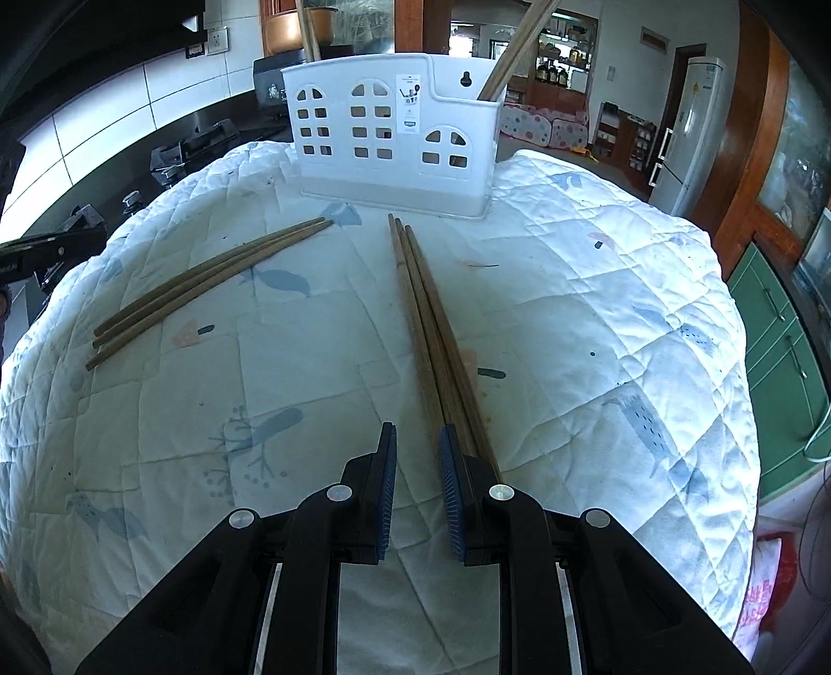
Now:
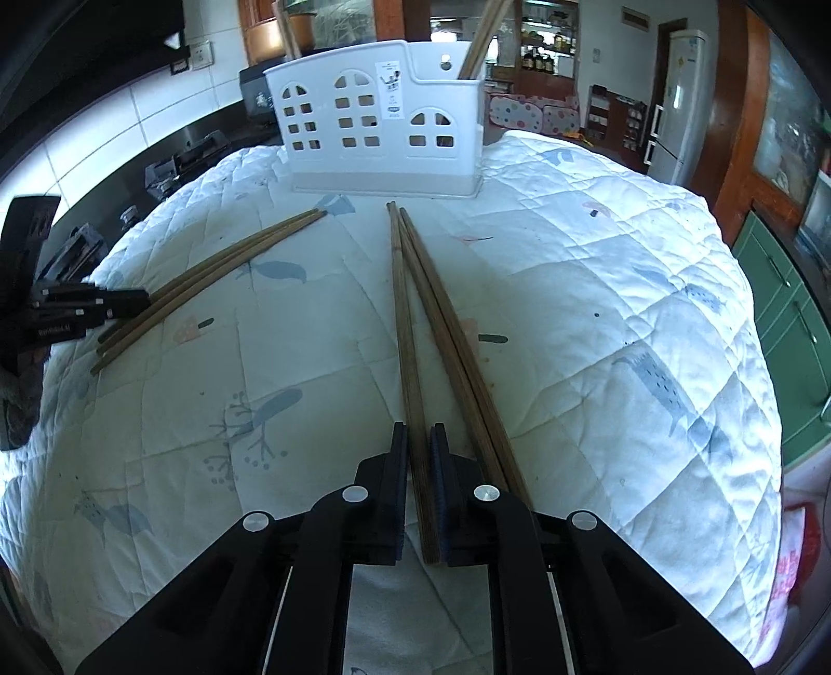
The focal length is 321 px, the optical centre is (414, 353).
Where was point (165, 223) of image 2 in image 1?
[168, 213]
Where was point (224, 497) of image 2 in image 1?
[223, 510]
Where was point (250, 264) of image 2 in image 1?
[252, 271]
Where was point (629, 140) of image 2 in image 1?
[636, 160]
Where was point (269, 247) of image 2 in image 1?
[273, 254]
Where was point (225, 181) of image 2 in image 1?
[231, 175]
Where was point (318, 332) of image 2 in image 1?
[320, 352]
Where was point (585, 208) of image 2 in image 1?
[590, 239]
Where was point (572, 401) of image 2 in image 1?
[562, 439]
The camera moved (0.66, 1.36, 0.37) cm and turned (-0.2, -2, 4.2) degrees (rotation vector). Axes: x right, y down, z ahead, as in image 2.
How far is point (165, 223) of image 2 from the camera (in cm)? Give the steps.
Same point in image 1: (168, 213)
Lens distortion: too large to triangulate
Depth by eye ≈ 31.2 cm
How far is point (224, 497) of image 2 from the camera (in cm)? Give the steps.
Same point in image 1: (223, 510)
Lens distortion: too large to triangulate
Depth by eye ≈ 11.4 cm
